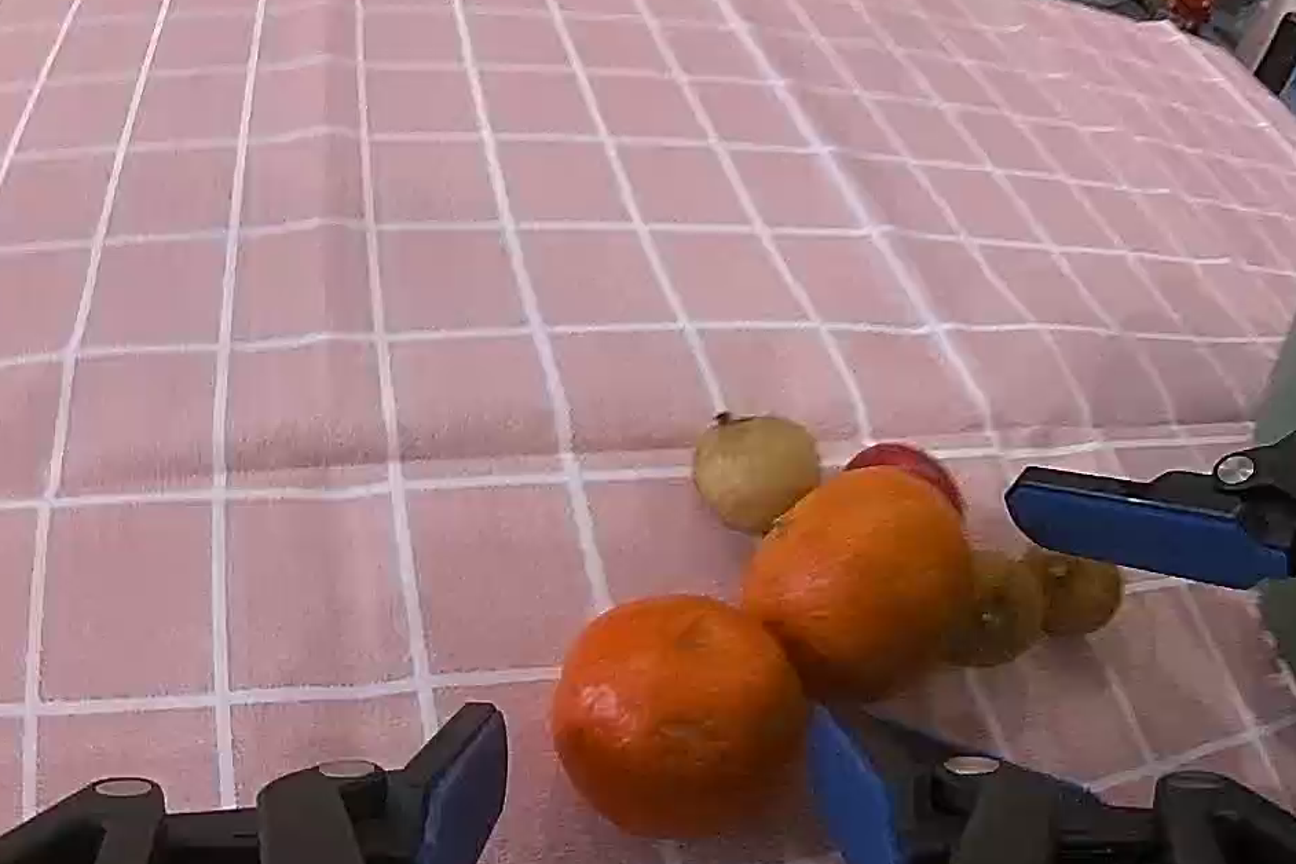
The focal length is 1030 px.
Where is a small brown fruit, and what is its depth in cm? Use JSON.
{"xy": [999, 626], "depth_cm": 20.8}
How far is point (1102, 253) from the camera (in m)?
0.353
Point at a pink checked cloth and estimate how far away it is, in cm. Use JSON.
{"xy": [174, 347], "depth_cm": 23.2}
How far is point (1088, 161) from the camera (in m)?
0.405
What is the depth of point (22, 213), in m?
0.251
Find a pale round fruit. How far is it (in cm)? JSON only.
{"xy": [756, 471], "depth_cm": 22.1}
